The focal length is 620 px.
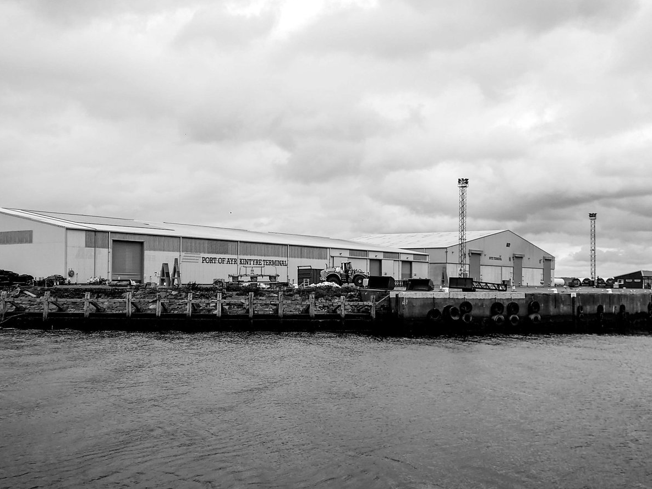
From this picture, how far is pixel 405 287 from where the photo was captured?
169 ft

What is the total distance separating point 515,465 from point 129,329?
30.2m

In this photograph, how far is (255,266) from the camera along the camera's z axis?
2436 inches

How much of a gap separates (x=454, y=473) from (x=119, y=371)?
14.4 meters

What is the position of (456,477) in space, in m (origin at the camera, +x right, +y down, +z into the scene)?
(2.38, 4.28, 11.39)

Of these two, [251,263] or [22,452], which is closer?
[22,452]

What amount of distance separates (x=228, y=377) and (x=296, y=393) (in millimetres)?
3581

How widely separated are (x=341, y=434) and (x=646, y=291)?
57.9 m

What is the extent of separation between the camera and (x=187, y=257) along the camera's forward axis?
56.9m

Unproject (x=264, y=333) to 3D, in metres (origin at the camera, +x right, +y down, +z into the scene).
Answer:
(-3.66, 5.32, 36.55)

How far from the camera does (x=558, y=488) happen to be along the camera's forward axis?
1098cm

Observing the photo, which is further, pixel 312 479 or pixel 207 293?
pixel 207 293

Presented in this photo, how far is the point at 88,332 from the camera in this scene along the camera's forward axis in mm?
36063

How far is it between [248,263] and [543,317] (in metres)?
29.2

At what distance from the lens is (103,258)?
5115 cm

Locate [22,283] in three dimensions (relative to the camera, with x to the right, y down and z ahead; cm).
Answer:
(-2376, 307, 4742)

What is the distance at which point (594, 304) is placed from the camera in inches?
1873

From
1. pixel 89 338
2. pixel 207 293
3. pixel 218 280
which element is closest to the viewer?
pixel 89 338

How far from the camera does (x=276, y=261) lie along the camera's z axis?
6430 centimetres

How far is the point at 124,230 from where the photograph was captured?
174ft

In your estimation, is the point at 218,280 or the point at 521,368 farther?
the point at 218,280

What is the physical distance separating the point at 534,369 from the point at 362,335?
13.5m

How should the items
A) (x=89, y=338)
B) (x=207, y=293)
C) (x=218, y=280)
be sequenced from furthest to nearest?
(x=218, y=280)
(x=207, y=293)
(x=89, y=338)
